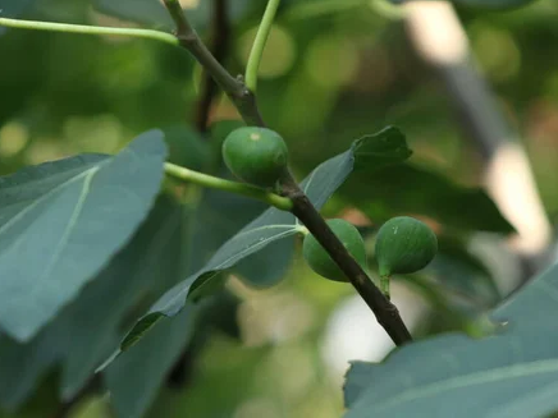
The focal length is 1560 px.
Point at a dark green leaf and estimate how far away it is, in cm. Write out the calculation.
Position in the image: (246, 243)
Edges: (123, 343), (351, 161)
Size in pixels = sqrt((351 - 123)^2 + (343 - 161)^2) = 292 px
Actual size: about 12.1 cm
Distance = focal length * actual size / size in pixels = 1560 * 12.1 / 292 = 64.6 cm
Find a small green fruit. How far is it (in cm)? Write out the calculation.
Position in the image: (323, 256)
Edges: (311, 267), (358, 232)
Size in pixels = sqrt((358 - 311)^2 + (267 - 232)^2) = 59 px
Actual size: about 2.3 cm
Distance = focal length * actual size / size in pixels = 1560 * 2.3 / 59 = 60.8 cm
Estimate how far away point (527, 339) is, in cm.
52.5
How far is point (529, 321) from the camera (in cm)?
53.9
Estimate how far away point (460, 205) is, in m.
0.94
